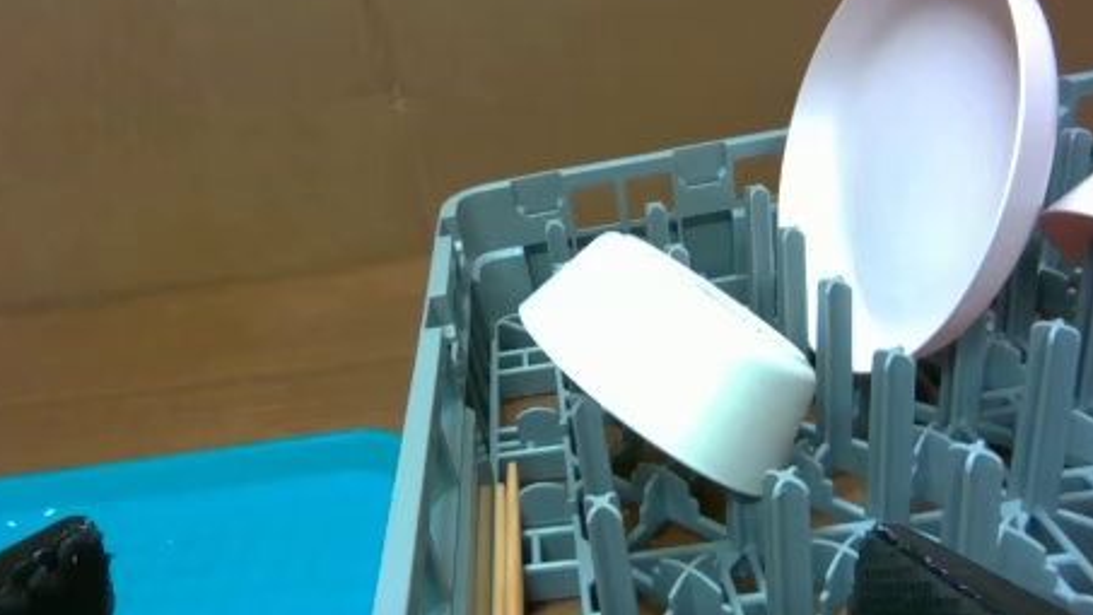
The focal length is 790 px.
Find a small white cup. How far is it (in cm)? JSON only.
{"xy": [686, 365], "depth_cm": 25.7}
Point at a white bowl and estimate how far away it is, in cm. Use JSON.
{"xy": [927, 102], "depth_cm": 34.2}
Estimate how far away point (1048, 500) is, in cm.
28.1
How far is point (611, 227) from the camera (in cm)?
48.3
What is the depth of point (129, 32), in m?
0.598
